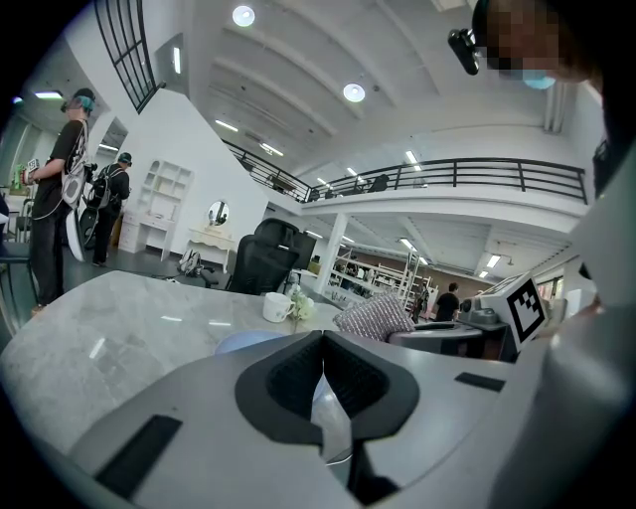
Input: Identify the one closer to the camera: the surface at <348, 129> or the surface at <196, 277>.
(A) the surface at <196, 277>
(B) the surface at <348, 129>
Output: A
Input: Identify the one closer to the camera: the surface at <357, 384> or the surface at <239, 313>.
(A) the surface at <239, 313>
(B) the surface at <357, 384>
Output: B
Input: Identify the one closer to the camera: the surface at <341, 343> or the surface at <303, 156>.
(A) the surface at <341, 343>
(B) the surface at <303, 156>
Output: A
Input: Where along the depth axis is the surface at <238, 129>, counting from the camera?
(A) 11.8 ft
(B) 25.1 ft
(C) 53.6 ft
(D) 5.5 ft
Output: A
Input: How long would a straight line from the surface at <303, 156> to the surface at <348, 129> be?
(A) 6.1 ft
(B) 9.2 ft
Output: A
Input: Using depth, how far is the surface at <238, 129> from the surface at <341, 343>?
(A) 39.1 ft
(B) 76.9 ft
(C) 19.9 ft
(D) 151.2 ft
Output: C
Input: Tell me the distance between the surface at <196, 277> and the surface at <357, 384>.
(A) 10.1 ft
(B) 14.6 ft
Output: A
